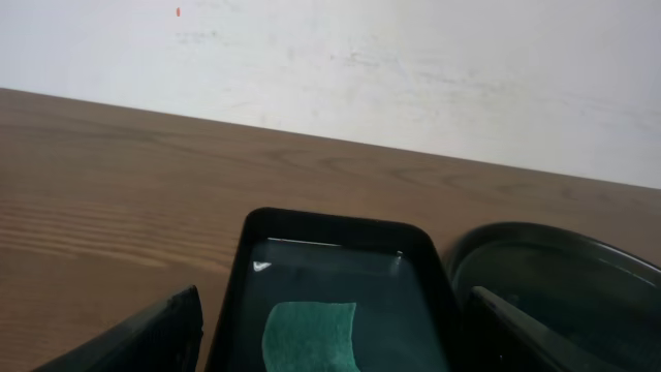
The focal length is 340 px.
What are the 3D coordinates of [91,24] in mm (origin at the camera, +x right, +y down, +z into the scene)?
(-372, -250, 512)

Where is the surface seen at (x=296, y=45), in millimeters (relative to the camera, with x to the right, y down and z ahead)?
(-58, -227, 541)

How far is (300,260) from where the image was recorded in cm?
33.2

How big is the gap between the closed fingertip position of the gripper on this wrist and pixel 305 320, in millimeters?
165

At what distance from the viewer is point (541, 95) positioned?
1.967 ft

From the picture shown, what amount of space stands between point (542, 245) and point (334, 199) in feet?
0.919

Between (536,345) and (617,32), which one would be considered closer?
(536,345)

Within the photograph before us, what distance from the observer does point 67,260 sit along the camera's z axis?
0.952 ft

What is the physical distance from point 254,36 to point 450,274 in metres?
0.451

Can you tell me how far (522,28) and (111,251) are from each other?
0.648 metres

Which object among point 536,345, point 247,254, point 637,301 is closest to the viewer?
point 536,345

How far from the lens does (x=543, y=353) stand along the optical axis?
6.2 cm

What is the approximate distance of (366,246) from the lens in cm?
36.0

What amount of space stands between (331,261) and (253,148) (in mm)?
266

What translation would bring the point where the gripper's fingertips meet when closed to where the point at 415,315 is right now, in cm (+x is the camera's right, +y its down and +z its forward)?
(7.6, 8.3, 20.7)

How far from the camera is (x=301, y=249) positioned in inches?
13.63

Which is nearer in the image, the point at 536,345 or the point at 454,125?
the point at 536,345

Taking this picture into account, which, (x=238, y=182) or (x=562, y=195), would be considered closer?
(x=238, y=182)

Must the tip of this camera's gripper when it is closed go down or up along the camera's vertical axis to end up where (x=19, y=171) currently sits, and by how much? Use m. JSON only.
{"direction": "up", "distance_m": 0.052}

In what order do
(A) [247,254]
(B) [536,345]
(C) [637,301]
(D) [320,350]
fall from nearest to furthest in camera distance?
(B) [536,345] < (D) [320,350] < (A) [247,254] < (C) [637,301]

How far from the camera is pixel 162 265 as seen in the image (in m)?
0.306

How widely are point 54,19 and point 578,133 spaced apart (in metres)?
0.923

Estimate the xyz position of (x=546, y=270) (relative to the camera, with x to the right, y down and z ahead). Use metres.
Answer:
(0.255, 0.100, 0.396)

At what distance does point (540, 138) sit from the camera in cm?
64.2

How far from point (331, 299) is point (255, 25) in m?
0.435

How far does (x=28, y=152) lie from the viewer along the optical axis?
41.4 cm

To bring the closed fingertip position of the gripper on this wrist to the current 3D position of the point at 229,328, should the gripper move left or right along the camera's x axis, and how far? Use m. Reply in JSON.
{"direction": "left", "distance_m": 0.077}
